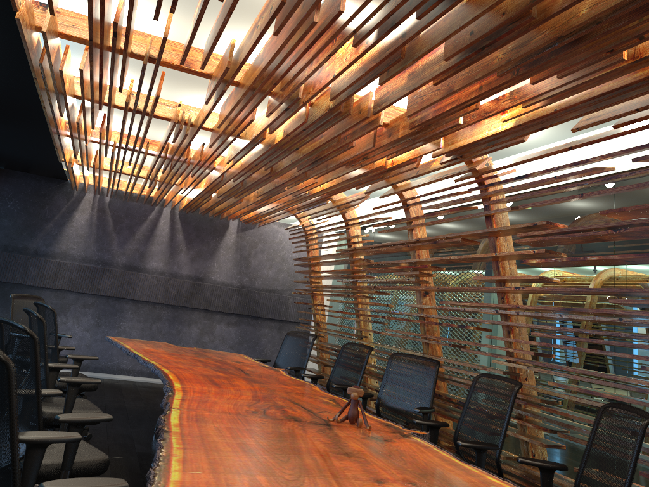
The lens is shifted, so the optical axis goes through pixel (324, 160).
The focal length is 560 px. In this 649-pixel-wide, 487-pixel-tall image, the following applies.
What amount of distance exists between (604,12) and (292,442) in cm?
259

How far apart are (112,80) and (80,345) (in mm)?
6620

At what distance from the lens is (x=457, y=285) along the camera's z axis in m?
7.03

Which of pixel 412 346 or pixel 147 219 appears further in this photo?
pixel 147 219

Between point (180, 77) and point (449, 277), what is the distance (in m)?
4.21

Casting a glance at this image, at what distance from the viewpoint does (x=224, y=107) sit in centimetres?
473

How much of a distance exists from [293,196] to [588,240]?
4122mm

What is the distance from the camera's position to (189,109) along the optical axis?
546 centimetres

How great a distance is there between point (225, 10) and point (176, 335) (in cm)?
795

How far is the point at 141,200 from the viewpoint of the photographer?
988cm

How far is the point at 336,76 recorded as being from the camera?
11.4ft

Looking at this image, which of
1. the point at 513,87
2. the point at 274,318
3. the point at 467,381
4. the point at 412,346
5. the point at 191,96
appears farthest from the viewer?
the point at 274,318

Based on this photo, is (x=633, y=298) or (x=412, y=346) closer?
(x=633, y=298)

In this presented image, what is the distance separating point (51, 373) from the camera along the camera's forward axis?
441 centimetres

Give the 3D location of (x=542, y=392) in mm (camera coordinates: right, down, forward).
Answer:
(1622, 1729, 4142)

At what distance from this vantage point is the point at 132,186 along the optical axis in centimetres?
836

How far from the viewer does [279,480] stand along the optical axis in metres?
2.23

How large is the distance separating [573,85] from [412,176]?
94.9 inches

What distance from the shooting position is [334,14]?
2.78 metres

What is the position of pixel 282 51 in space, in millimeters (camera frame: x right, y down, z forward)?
(-256, -659, 3380)

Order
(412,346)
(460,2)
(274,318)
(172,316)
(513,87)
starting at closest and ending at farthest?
(460,2) < (513,87) < (412,346) < (172,316) < (274,318)

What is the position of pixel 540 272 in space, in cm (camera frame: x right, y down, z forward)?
(224, 117, 576)

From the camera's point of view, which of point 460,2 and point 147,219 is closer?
point 460,2
